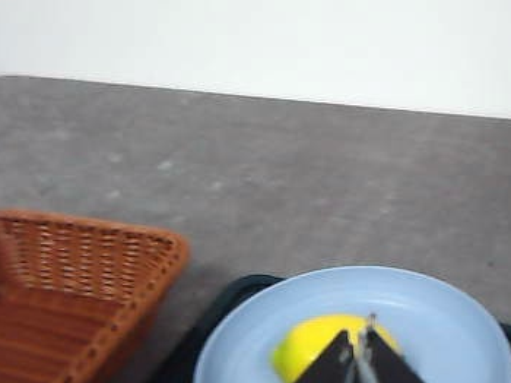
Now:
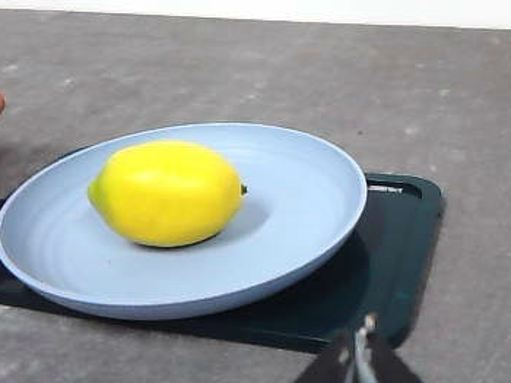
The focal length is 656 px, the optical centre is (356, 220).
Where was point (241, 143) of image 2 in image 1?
[388, 289]
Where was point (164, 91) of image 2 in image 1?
[304, 201]
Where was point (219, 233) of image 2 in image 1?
out of view
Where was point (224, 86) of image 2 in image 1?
[357, 197]
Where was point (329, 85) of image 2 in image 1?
[455, 199]
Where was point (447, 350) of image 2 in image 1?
out of view
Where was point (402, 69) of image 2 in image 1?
out of view
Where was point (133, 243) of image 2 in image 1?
out of view
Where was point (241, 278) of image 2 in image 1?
out of view
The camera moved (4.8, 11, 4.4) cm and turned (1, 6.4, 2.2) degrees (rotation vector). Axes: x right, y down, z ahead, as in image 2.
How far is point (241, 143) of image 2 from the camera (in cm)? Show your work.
Match in image 1: (388, 289)
Lens distortion: small
With the camera's turn undone = (388, 289) rotated by (-1, -6.4, -2.2) degrees = (318, 301)
Parallax in y = 301 - 143 = 158 px
Pixels from centre = 301 - 220 = 81 px
Depth = (focal length · move down - pixels from centre · move ahead) / parallax = (656 · 11 - 81 · 4.4) / 158 = (7216 - 356.4) / 158 = 6859.6 / 158 = 43.4 cm
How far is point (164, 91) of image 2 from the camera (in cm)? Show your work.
Match in image 1: (304, 201)
Lens distortion: small
With the camera's turn undone = (304, 201) rotated by (-1, -6.4, -2.2) degrees = (229, 216)
Parallax in y = 216 - 91 = 125 px
Pixels from centre = 216 - 220 = -4 px
Depth = (focal length · move down - pixels from centre · move ahead) / parallax = (656 · 11 - (-4) · 4.4) / 125 = (7216 - (-17.6)) / 125 = 7233.6 / 125 = 57.9 cm
